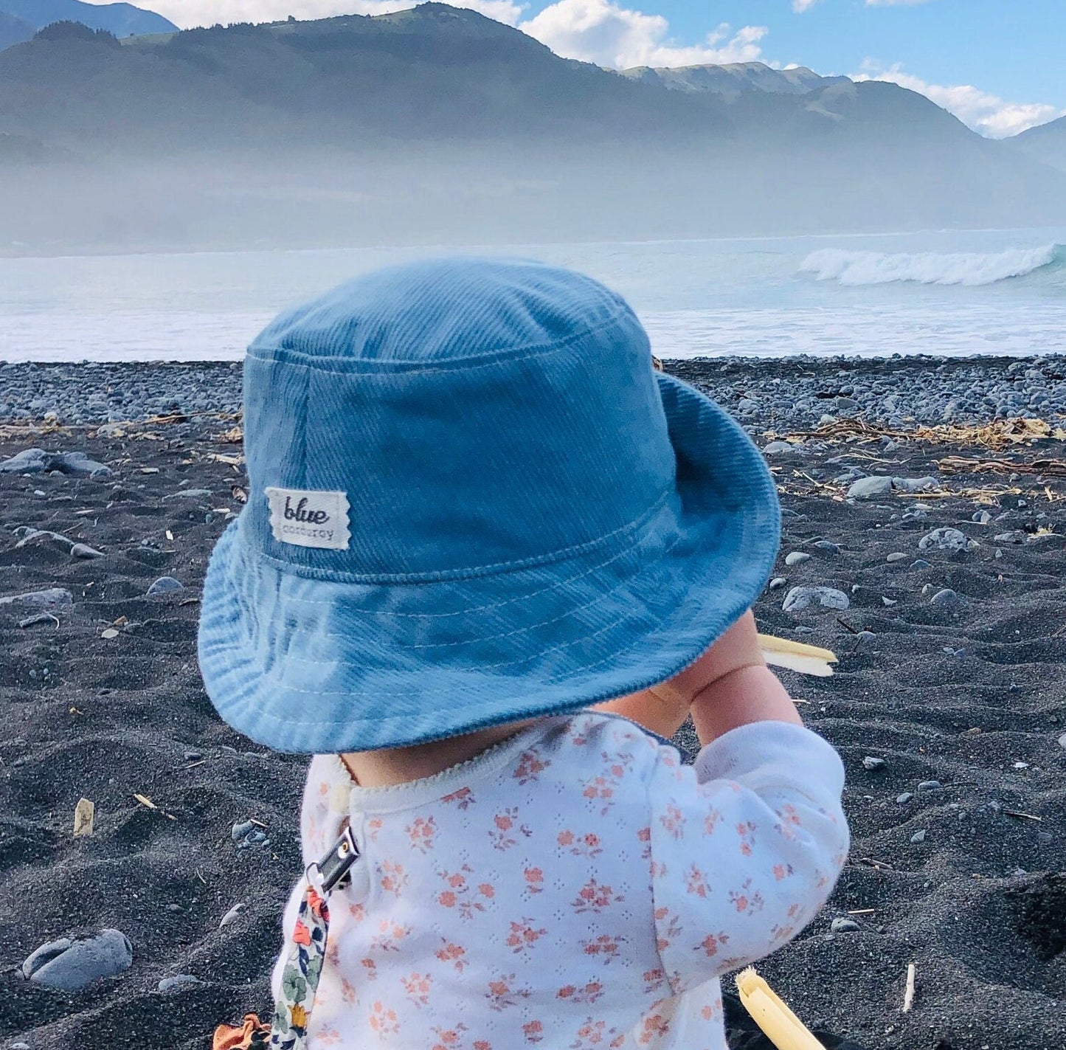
<question>What's the distance from my viewpoint to the white floral long sleeve top seen at (568,887)?
1: 73 cm
2: 115 cm</question>
<answer>1</answer>
<question>camera to the blue corduroy bucket hat seen at (472,514) distance pls
1: 45 cm
2: 73 cm</question>
<answer>2</answer>
<question>Roughly how far is the pebble seen at (79,961) from the hat crown seen at (450,422) in the actual scene?
1: 136 cm
2: 90 cm
3: 60 cm
4: 205 cm</question>
<answer>3</answer>
<question>distance from camera to the hat crown seen at (450,422)?
1: 14 cm
2: 42 cm
3: 24 cm
4: 73 cm</question>
<answer>4</answer>
